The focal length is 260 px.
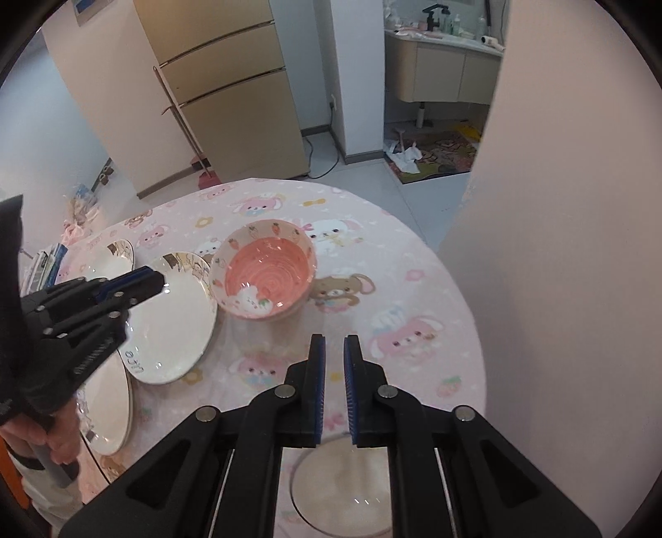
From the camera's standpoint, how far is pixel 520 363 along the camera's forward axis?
0.332 metres

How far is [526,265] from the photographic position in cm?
29.6

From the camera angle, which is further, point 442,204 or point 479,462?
point 442,204

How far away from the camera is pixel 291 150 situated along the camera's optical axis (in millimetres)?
1262

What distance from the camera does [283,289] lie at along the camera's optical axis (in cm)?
30.9

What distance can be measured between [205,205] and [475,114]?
2.187 meters

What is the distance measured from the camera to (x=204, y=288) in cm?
33.5

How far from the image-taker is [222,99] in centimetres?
87.4

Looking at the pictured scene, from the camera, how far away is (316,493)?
0.608 ft

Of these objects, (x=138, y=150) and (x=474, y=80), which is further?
(x=138, y=150)

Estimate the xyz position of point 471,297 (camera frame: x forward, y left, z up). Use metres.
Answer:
(0.486, -0.303, -0.045)

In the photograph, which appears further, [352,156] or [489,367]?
[352,156]

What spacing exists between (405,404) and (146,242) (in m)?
0.532

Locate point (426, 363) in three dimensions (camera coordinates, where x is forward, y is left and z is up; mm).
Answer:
(270, -112, -101)

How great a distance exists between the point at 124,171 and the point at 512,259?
2304 millimetres

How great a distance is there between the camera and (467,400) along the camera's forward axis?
0.241 meters

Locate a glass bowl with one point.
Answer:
(344, 484)

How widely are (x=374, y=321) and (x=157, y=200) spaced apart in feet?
6.652
